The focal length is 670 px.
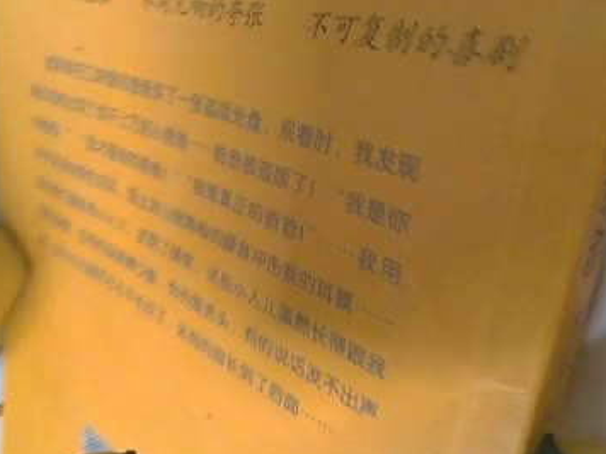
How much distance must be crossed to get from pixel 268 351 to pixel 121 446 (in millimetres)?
59

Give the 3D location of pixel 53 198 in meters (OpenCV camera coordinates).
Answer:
(-0.057, -0.007, 0.154)

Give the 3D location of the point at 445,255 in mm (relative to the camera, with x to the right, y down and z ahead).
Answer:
(19, 4, 87)

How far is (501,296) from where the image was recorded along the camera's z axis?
3.26 inches

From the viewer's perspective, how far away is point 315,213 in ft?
0.33

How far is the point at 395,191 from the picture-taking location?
3.58 inches

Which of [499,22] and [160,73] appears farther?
[160,73]

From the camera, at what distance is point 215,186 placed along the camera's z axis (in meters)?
0.12

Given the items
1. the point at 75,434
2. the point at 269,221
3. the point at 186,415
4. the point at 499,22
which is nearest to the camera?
the point at 499,22

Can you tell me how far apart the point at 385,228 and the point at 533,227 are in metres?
0.02

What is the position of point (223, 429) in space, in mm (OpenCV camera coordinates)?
(-15, 38, 124)

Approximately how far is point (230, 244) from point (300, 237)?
0.055ft

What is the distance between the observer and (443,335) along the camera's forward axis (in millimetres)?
89

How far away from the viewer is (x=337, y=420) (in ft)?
0.34

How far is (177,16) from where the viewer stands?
0.381 ft

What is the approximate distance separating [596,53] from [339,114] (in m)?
0.04

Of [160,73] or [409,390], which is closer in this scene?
[409,390]

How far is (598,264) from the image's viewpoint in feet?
0.28

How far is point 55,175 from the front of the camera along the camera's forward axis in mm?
152

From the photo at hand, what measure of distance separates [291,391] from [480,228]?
0.148 feet

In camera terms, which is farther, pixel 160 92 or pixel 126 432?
pixel 126 432

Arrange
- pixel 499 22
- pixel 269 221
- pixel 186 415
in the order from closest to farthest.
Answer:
pixel 499 22 → pixel 269 221 → pixel 186 415

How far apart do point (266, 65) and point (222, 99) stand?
0.46 inches
